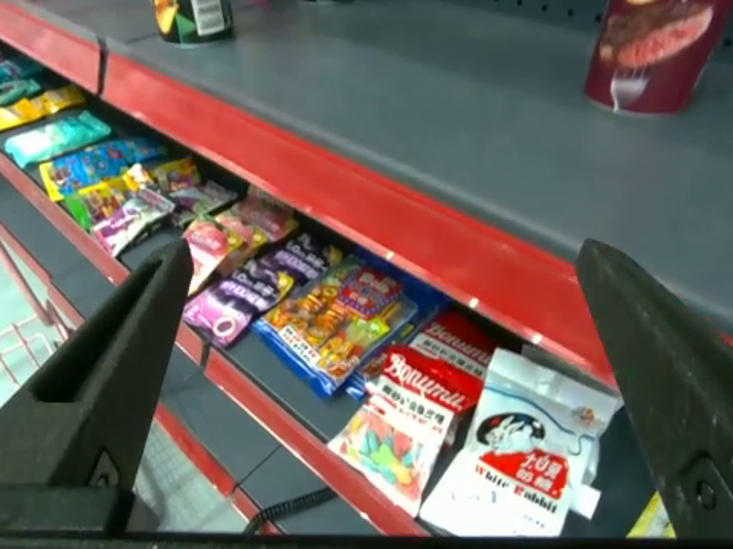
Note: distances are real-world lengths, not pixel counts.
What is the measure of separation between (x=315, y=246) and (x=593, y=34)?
50.8cm

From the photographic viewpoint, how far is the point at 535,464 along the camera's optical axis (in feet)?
1.783

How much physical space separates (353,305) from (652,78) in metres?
0.476

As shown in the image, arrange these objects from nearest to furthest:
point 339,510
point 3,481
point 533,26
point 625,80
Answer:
point 3,481, point 625,80, point 533,26, point 339,510

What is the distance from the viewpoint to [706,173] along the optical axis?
0.922 feet

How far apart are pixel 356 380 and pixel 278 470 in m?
0.443

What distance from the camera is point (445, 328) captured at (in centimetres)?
72.0

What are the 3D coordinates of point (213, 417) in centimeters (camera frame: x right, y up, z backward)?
(-32.8, -30.6, -106.3)

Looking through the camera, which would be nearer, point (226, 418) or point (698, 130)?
point (698, 130)

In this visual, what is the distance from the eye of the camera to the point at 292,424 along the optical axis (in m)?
0.624

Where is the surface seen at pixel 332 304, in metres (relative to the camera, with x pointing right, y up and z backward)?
(-0.049, -0.043, -0.717)

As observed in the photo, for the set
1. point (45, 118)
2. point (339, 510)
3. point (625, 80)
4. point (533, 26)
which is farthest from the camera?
point (45, 118)

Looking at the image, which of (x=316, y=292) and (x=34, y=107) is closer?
(x=316, y=292)

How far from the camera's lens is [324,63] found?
39.6 cm

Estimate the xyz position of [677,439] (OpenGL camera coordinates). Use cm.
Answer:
(5.3, -2.9, -8.9)

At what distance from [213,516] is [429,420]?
0.684m

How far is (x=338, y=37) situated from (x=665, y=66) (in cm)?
26.1

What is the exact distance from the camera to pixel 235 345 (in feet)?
2.312

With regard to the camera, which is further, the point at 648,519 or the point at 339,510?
the point at 339,510

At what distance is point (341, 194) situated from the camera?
0.289 meters

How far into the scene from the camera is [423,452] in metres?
0.565

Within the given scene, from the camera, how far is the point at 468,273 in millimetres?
250

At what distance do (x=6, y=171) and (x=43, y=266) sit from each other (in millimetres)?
417
